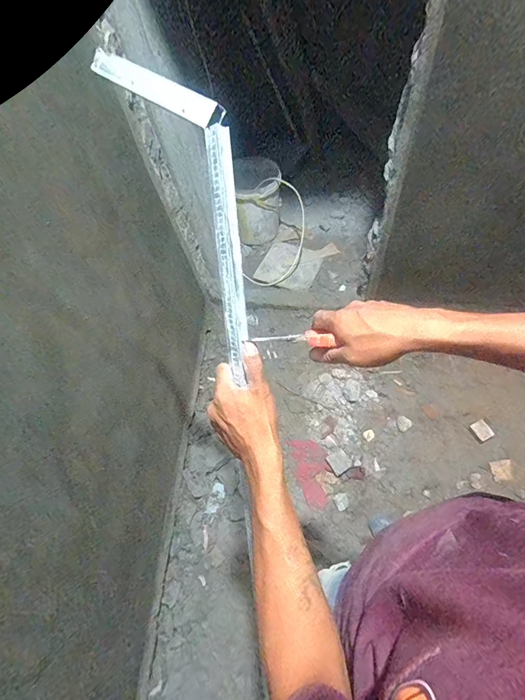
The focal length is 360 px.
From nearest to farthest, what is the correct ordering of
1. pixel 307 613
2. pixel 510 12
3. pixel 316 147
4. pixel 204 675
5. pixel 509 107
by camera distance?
1. pixel 307 613
2. pixel 510 12
3. pixel 509 107
4. pixel 204 675
5. pixel 316 147

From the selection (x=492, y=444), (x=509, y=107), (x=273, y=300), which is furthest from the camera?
(x=273, y=300)

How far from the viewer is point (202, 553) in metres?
1.265

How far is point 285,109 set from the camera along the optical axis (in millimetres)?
2090

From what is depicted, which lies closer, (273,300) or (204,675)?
(204,675)

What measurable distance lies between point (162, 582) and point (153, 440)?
0.481m

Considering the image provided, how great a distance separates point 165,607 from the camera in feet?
3.899

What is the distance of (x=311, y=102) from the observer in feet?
6.575

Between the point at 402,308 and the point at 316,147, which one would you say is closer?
the point at 402,308

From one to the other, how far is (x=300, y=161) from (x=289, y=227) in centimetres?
40.5

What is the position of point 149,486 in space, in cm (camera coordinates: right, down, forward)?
(-39.2, 47.5, 123.5)

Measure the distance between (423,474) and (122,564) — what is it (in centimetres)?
111.5

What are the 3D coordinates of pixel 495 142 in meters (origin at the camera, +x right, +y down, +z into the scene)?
(0.606, -0.541, 0.926)

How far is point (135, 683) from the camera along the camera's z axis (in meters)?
1.086

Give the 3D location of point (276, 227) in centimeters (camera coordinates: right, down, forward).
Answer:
(8.4, -75.1, 218.1)

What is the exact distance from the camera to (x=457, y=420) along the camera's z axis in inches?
57.76

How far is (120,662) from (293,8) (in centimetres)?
273.5

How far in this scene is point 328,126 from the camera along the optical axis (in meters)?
2.051

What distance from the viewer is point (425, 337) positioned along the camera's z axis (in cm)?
33.7

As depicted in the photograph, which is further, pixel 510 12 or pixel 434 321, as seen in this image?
pixel 510 12

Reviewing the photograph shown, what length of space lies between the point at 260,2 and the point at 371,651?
8.131 feet

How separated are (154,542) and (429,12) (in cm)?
165.4

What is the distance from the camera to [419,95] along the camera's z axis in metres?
0.909
